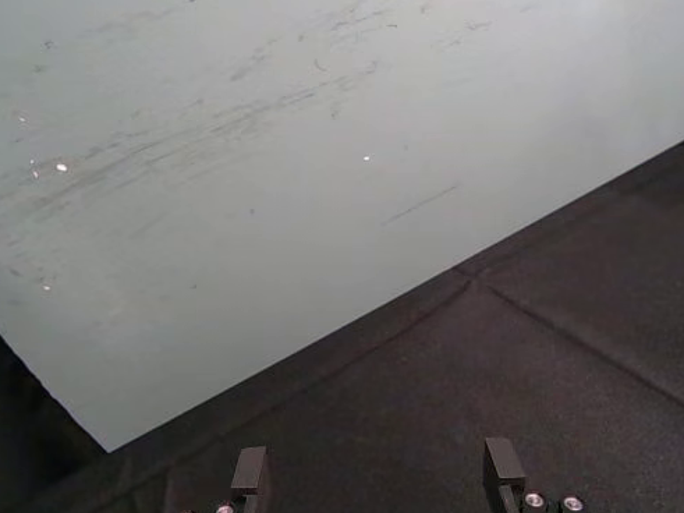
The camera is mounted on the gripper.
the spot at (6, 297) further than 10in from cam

yes

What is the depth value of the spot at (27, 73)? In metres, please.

0.592m

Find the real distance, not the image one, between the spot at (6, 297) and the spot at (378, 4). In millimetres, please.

536mm

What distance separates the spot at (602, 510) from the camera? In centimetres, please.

26.9cm

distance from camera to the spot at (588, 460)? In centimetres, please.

30.2cm

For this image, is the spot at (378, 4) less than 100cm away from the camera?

yes

